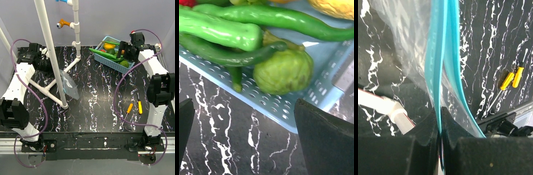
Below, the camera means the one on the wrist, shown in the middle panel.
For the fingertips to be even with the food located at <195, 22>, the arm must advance 9.0 centimeters.
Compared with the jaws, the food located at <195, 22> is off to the left.
